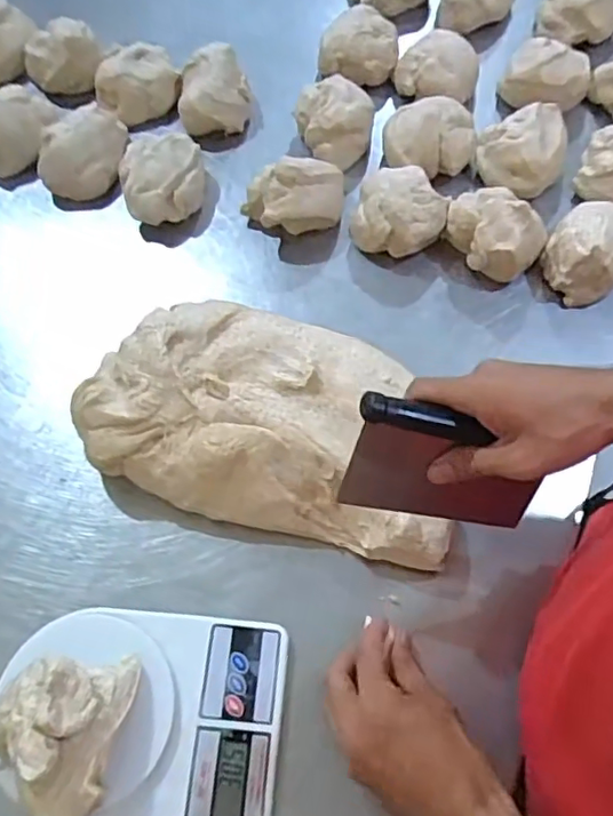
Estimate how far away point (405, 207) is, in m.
0.66
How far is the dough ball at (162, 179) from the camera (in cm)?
72.1
